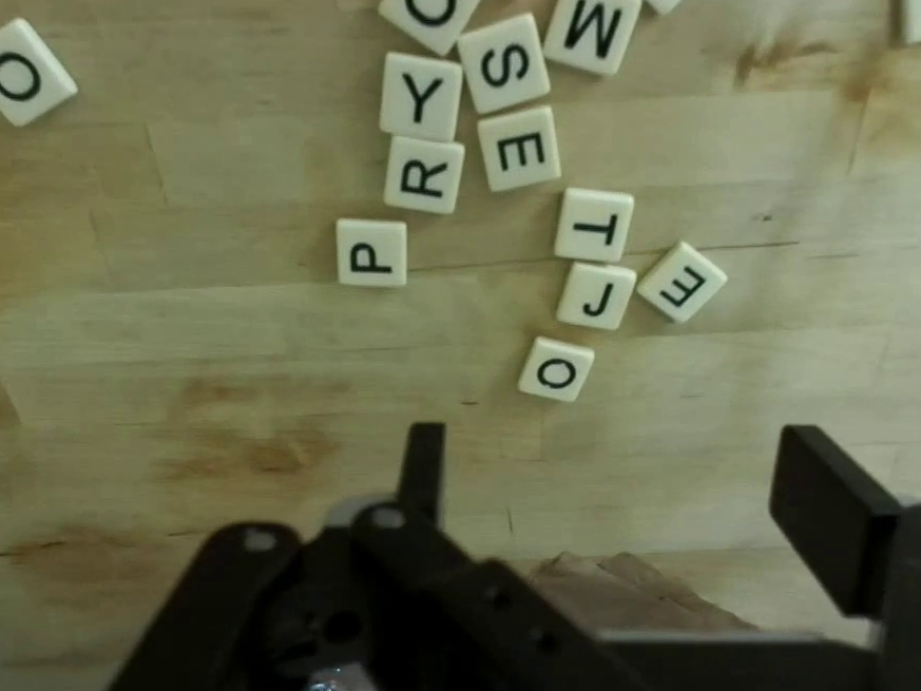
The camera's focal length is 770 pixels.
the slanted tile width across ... 2 centimeters
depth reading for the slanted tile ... 22 centimeters
